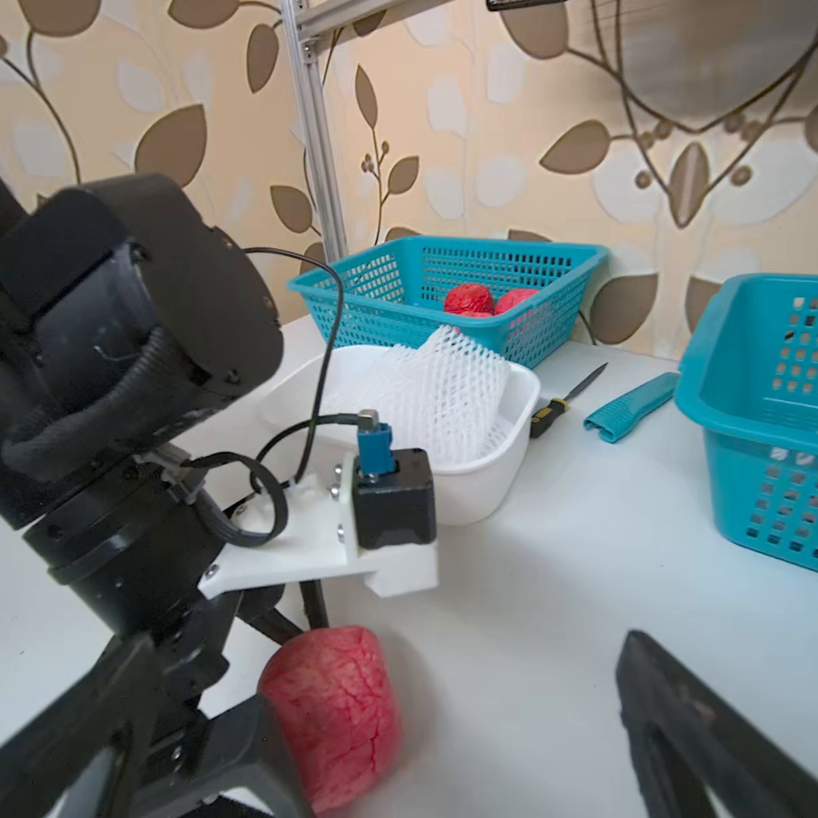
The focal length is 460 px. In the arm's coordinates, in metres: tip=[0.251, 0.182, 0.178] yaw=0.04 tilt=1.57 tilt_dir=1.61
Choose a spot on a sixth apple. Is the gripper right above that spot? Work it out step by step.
Sixth apple: pixel (330, 714)
Going straight down, the gripper lands: below the picture
Gap right in the picture ≈ -0.040 m
Gap up in the picture ≈ 0.063 m
Picture right, in the arm's axes = (cos(yaw), sin(yaw)) = (cos(0.04), sin(0.04)) = (0.999, 0.040)
Picture up, in the arm's axes = (-sin(yaw), cos(yaw)) = (-0.040, 0.999)
Move = gap right · picture right + gap up · picture up = -0.040 · (0.999, 0.040) + 0.063 · (-0.040, 0.999) = (-0.042, 0.061) m
New position = tip + move = (0.251, 0.182) + (-0.042, 0.061) = (0.209, 0.243) m
Distance to move = √((-0.042)² + 0.061²) = 0.074 m
Lined up (within 0.02 m)? 0.074 ≥ 0.02, so no
